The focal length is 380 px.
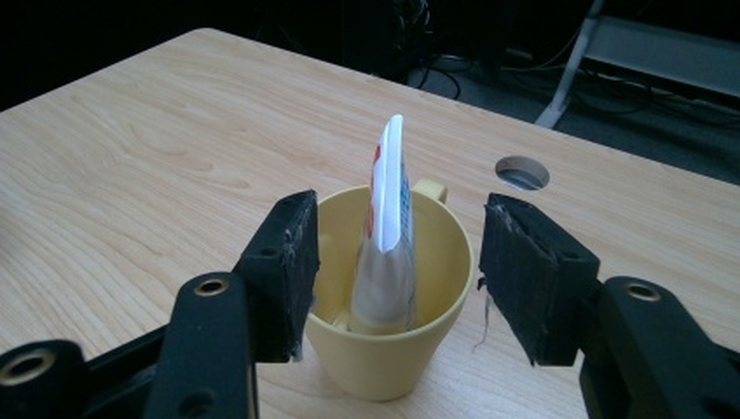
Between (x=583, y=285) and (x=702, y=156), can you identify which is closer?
(x=583, y=285)

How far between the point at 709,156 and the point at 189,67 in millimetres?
1762

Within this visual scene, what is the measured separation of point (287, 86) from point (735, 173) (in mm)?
1647

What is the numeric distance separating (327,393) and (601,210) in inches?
10.57

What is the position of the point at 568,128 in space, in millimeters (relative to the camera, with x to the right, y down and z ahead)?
(808, -329, 1535)

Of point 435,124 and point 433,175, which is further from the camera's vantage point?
point 435,124

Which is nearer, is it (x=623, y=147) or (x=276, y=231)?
(x=276, y=231)

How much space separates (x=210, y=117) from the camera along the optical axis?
0.43 metres

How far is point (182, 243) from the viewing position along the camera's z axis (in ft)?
1.00

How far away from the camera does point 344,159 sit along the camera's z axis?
37.6cm

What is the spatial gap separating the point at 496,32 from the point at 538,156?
45.97 inches

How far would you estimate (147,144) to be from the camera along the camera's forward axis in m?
0.40

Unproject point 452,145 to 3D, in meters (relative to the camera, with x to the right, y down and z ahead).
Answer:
(0.085, -0.065, 0.388)

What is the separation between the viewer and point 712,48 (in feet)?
3.85

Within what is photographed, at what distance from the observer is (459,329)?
252 millimetres

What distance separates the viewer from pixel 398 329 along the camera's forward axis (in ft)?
0.50

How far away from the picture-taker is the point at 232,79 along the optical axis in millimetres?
494
